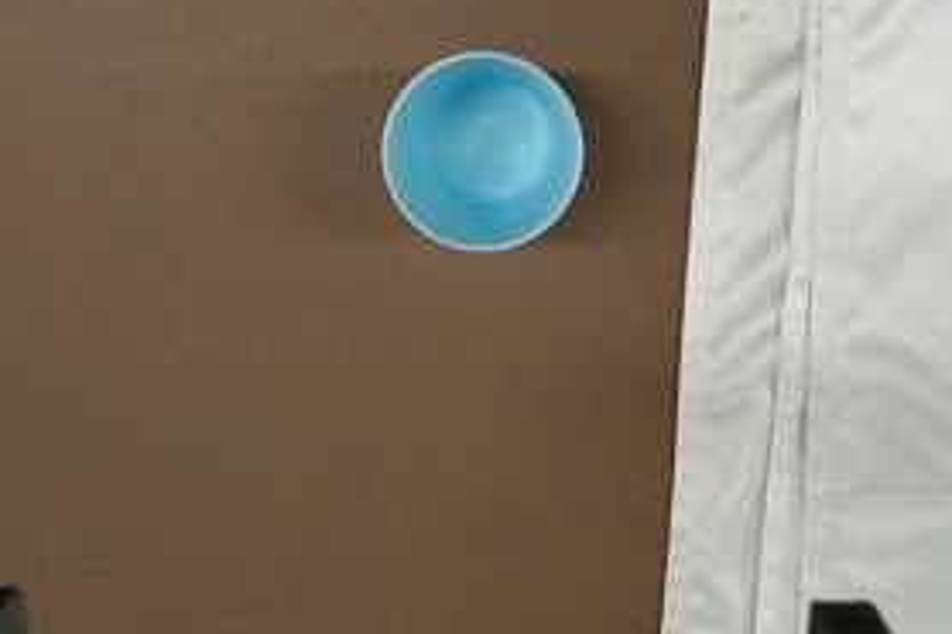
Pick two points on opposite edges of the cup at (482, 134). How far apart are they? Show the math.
Actual span ≈ 8.4 cm
Edges: (482, 53), (482, 251)
Span in the image = 251 − 53 = 198 px
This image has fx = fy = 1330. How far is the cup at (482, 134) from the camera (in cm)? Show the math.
Depth = focal length × actual span / span in the image = 1330 × 8.4 / 198 = 56.4 cm
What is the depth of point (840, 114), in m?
0.578
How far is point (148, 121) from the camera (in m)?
0.594
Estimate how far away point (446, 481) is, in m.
0.597
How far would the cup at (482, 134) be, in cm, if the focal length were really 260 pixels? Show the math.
Depth = focal length × actual span / span in the image = 260 × 8.4 / 198 = 11.0 cm
